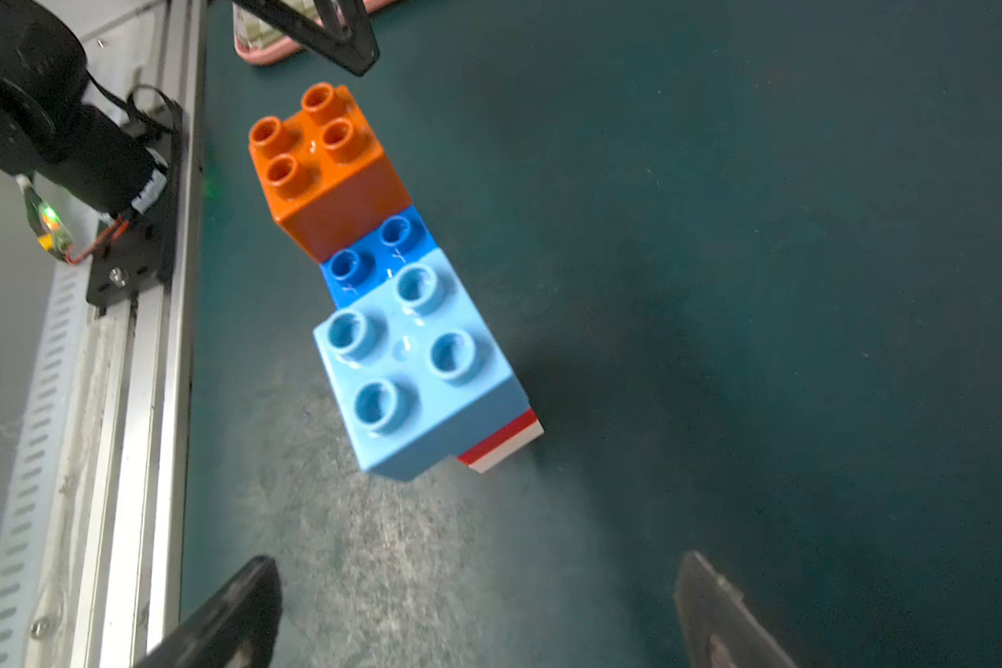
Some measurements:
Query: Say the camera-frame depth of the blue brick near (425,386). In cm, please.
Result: 9.1 centimeters.
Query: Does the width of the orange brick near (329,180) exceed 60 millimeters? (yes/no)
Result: no
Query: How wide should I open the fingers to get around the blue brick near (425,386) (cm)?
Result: I'd say 3.5 centimeters.
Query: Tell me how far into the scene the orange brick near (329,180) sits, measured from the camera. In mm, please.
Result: Looks like 115 millimeters.
